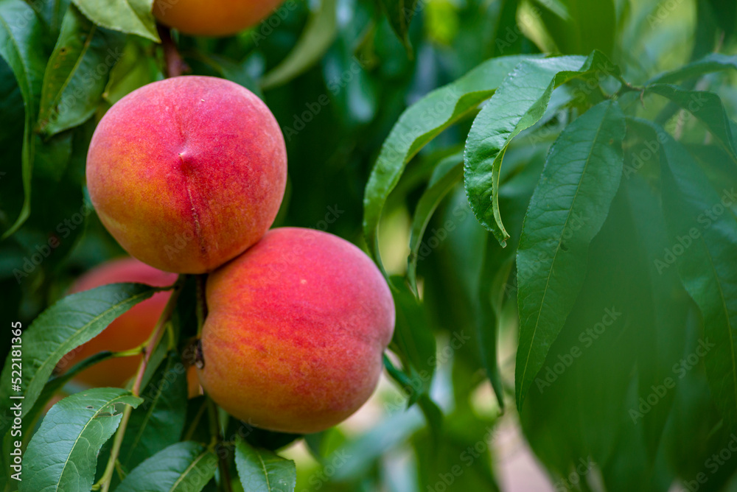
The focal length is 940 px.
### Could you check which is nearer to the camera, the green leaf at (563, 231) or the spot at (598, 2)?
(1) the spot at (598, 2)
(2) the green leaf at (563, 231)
2

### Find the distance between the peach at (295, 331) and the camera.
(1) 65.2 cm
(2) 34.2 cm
2

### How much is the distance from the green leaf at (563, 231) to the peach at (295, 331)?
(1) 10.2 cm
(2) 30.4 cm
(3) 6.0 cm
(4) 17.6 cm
1

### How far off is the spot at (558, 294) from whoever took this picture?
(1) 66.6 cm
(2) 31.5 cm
2

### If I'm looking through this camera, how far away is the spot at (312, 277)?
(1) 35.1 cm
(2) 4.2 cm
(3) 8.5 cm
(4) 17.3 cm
1

